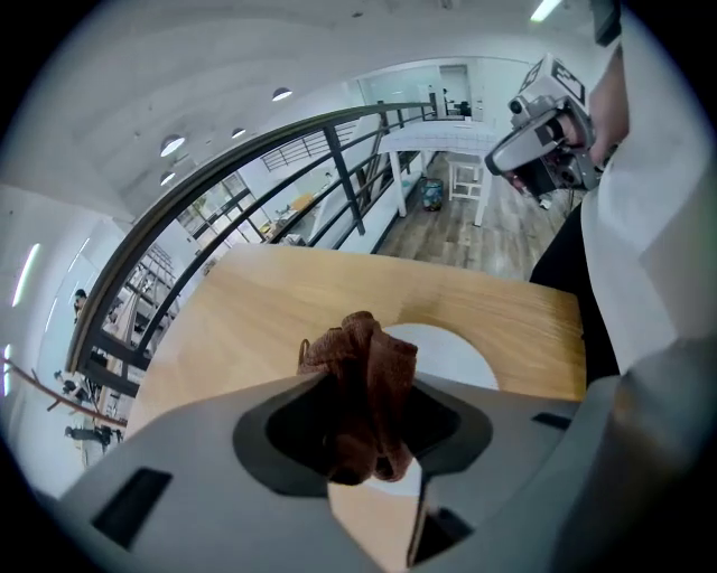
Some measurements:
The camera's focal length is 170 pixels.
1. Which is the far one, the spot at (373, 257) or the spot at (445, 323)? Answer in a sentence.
Given the spot at (373, 257) and the spot at (445, 323), the farther one from the lens is the spot at (373, 257).
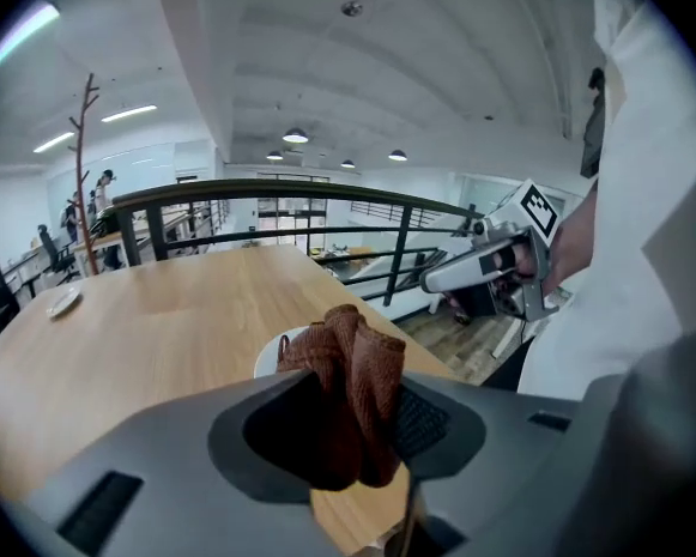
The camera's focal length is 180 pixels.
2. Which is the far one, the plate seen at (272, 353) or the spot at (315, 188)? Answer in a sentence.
Given the plate seen at (272, 353) and the spot at (315, 188), the farther one from the lens is the spot at (315, 188).
